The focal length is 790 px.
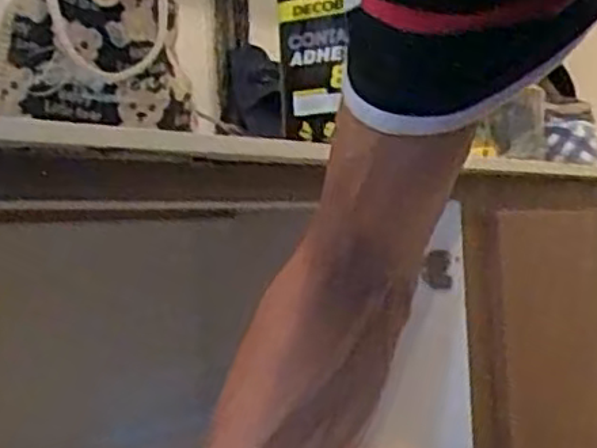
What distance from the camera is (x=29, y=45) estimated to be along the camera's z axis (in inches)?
29.14

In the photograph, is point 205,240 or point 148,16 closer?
point 148,16

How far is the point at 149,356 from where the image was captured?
4.096 feet

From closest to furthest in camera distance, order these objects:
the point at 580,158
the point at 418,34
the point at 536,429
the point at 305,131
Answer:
the point at 418,34, the point at 305,131, the point at 536,429, the point at 580,158

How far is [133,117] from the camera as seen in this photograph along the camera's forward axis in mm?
756

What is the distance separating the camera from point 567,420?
124.3 centimetres

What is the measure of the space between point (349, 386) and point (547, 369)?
0.904m

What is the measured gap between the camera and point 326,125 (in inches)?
40.55

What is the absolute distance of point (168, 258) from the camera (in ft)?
4.305

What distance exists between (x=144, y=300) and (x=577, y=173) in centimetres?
85.8

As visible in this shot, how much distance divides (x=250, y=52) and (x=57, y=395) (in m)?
0.867

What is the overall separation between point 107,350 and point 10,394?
23.5 centimetres

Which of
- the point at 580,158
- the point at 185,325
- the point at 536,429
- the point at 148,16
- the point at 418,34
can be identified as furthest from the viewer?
the point at 580,158

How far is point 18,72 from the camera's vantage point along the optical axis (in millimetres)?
746

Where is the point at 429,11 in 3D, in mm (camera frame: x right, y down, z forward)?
(58, -94, 353)

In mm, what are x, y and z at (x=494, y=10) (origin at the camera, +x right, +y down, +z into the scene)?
(88, -96, 356)

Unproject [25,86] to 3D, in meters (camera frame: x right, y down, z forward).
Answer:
(-0.261, -0.131, 0.752)

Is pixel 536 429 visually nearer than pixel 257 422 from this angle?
No

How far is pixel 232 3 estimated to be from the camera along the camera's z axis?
1645 mm

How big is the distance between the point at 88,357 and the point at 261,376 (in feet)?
2.510

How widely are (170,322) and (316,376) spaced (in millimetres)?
945

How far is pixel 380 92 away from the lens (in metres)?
0.360

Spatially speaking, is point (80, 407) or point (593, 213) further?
point (593, 213)
